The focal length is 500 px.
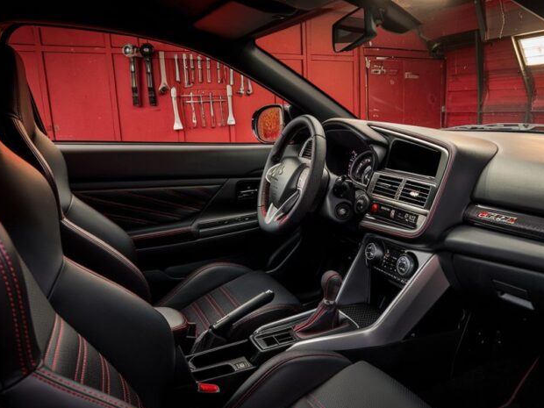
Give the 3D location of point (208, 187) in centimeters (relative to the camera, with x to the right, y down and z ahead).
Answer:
(-32, -9, 267)

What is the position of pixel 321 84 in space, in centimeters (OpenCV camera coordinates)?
(77, -182, 758)

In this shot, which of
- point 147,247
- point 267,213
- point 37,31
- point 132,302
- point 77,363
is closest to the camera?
point 77,363

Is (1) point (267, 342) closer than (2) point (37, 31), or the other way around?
(1) point (267, 342)

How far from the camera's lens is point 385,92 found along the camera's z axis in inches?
323

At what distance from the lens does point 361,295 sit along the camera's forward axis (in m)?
1.96

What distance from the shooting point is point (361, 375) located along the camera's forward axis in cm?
131

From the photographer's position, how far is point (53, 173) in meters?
1.83

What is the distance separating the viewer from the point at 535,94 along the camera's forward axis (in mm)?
7460

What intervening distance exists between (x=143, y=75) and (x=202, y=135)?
0.99 meters

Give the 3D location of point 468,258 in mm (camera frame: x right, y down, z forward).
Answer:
(639, 178, 1552)

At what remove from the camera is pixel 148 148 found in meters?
2.59

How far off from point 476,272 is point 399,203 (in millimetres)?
366

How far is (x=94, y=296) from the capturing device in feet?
3.47

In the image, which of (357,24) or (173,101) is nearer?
(357,24)

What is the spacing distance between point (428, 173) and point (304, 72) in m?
5.82

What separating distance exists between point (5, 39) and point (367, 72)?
645 cm

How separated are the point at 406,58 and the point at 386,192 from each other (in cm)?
729

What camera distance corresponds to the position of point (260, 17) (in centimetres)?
199

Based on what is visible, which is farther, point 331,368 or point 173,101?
point 173,101

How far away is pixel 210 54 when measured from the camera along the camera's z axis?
7.47 feet

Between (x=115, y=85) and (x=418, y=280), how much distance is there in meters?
5.34

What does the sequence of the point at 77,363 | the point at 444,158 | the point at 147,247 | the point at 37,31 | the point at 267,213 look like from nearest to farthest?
the point at 77,363, the point at 444,158, the point at 267,213, the point at 147,247, the point at 37,31
